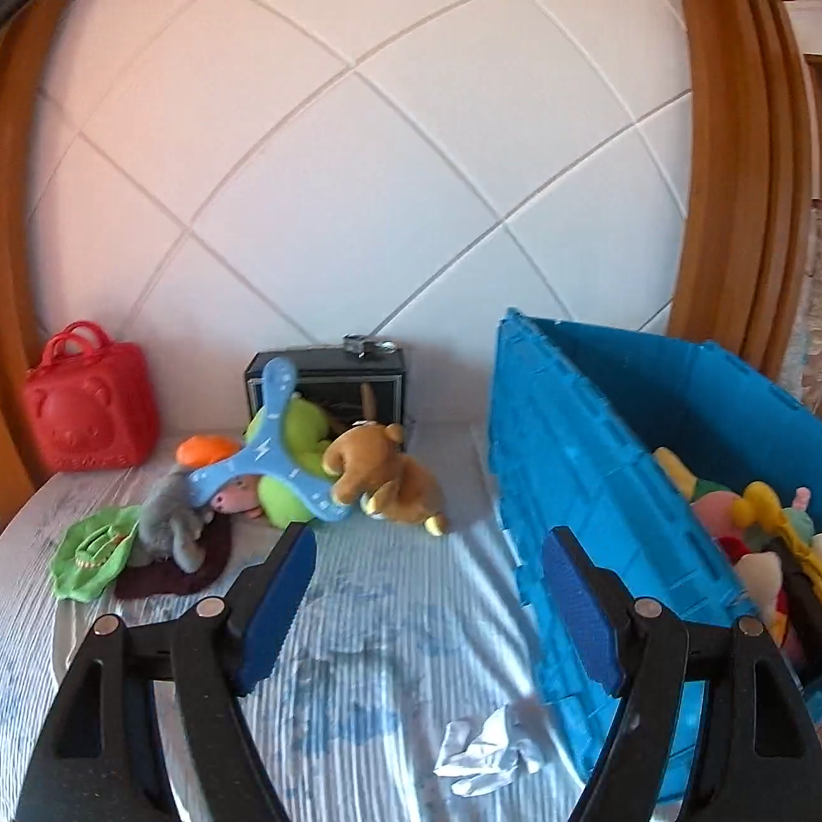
If a zoomed-in crop is centered on the brown plush bear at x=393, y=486 and I want it on the green plush hat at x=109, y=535 instead, which way do I slide the crop, left or right?

left

To keep a tool well away from the green plush hat, on which side of the brown plush bear should it wait, right or left in the image?

right

